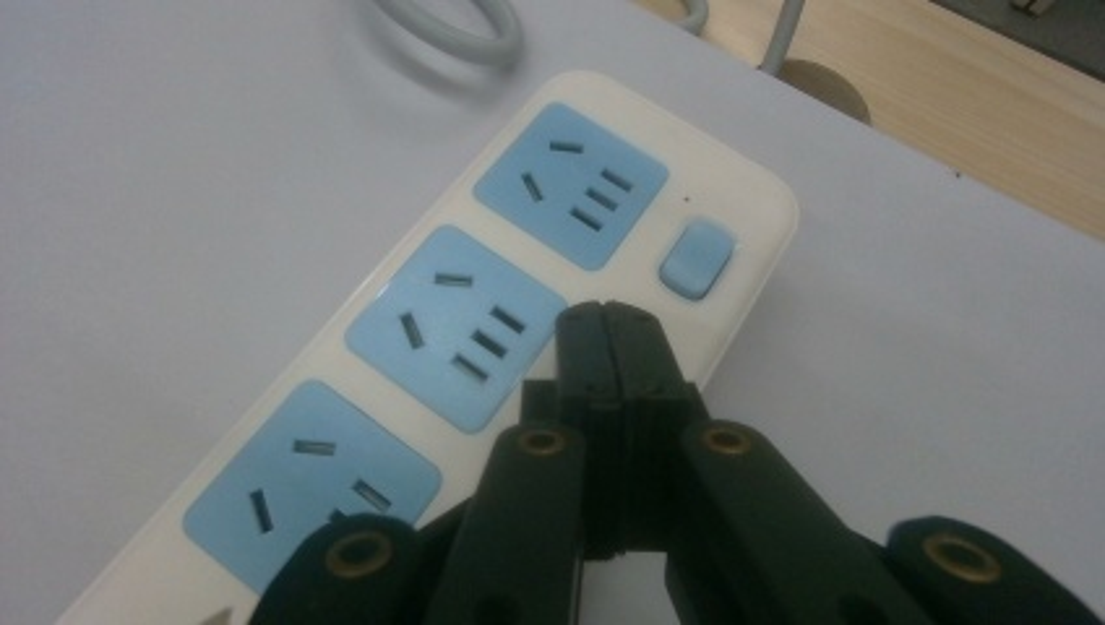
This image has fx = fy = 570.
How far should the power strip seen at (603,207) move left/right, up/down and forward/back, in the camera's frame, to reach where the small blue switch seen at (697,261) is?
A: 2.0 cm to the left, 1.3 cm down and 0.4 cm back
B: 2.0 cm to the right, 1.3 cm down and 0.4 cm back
B
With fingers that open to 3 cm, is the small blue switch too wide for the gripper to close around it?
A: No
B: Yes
A
